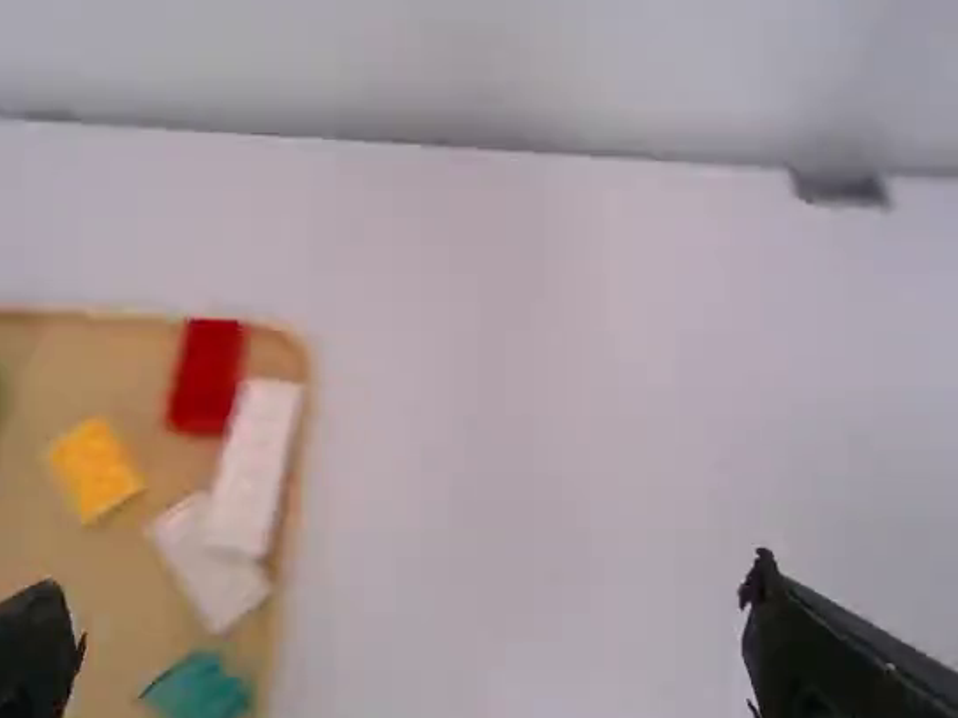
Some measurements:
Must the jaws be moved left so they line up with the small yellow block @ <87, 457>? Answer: yes
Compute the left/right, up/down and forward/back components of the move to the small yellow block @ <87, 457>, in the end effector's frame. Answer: left by 16.4 cm, then down by 12.3 cm, then forward by 22.4 cm
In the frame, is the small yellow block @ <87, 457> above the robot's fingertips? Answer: yes
